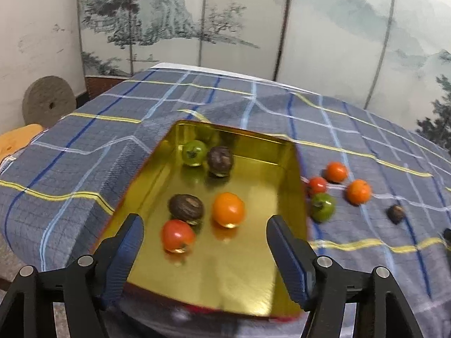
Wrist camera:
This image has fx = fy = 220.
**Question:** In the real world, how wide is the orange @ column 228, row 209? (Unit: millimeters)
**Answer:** 35

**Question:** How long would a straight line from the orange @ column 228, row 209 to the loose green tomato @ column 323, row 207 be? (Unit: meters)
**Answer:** 0.117

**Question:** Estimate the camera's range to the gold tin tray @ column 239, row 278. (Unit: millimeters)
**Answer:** 188

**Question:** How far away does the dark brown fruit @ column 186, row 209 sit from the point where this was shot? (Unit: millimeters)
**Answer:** 216

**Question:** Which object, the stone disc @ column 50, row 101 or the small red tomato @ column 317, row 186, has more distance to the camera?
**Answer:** stone disc

